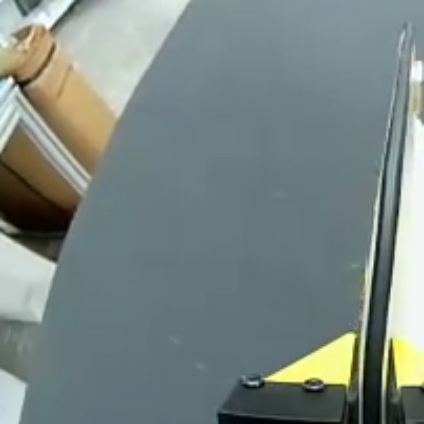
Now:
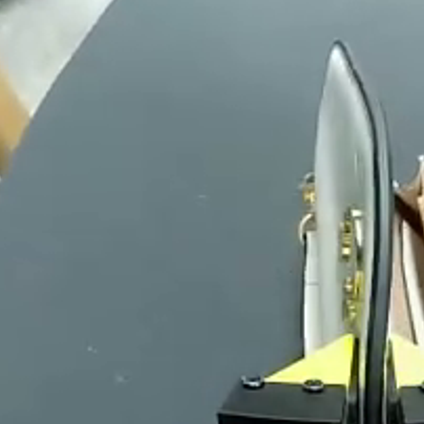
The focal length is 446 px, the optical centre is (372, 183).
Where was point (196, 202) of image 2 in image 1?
[274, 198]
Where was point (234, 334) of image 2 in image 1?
[308, 323]
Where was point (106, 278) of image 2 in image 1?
[190, 271]
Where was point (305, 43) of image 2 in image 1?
[378, 33]
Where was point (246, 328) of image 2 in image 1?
[319, 317]
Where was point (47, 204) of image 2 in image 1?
[134, 205]
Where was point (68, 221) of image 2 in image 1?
[154, 220]
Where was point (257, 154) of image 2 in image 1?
[332, 150]
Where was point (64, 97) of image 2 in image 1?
[145, 103]
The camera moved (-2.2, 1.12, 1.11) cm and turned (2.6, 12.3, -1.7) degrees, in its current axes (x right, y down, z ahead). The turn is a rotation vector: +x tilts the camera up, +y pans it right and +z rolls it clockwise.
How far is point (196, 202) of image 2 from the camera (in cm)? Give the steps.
Match in image 1: (274, 198)
Lens distortion: too large to triangulate
Estimated depth: about 35.0 cm
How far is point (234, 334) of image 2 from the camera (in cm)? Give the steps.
Match in image 1: (308, 323)
Lens distortion: too large to triangulate
Estimated depth: about 28.2 cm
